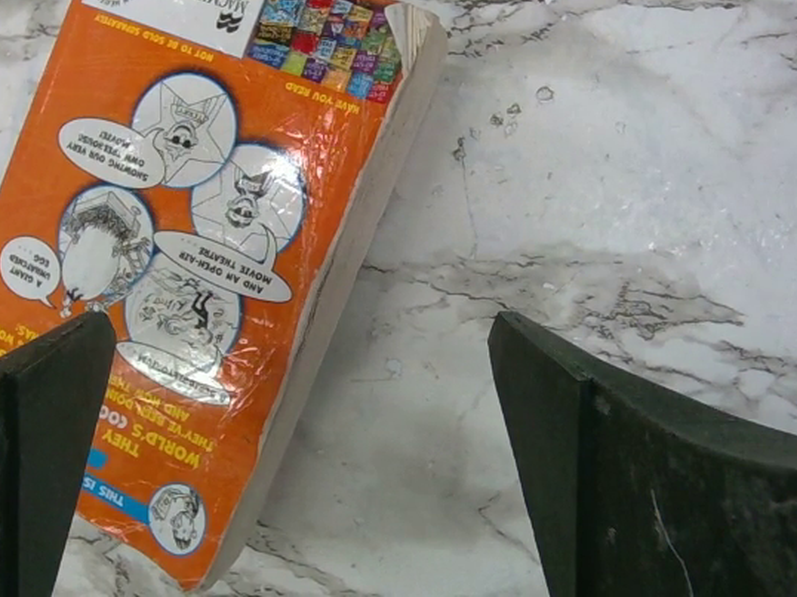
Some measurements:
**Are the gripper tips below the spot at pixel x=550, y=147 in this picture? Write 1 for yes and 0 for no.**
1

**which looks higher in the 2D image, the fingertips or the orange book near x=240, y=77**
the orange book near x=240, y=77

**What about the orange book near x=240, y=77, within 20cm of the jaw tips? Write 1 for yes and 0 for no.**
1

